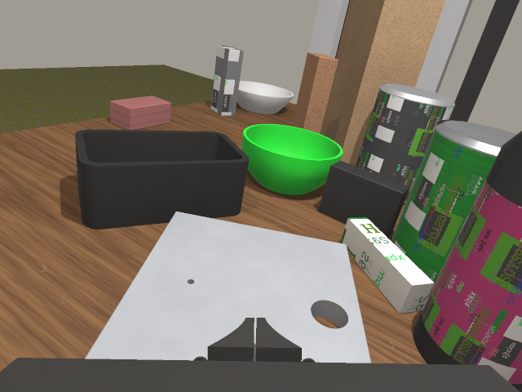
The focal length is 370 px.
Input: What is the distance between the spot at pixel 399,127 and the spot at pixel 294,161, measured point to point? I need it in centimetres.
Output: 11.2
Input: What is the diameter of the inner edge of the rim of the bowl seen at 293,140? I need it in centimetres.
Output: 9.6
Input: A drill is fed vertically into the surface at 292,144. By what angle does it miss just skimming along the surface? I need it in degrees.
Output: 15
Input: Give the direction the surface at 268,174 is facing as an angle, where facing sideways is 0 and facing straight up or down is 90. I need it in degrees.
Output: 20
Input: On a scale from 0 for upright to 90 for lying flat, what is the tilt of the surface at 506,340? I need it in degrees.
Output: 0
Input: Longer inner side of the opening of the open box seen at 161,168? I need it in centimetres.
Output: 11.4
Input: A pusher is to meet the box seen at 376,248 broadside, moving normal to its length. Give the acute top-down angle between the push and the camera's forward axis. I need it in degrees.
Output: 72
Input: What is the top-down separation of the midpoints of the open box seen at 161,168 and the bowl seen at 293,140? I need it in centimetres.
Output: 13.5
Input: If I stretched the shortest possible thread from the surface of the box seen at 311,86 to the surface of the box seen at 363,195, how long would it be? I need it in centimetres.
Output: 10.7
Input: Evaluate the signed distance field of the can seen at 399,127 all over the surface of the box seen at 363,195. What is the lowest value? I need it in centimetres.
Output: 5.9
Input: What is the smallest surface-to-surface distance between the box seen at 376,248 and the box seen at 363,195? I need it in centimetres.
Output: 1.9
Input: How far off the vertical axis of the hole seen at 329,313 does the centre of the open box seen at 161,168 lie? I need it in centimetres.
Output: 17.4
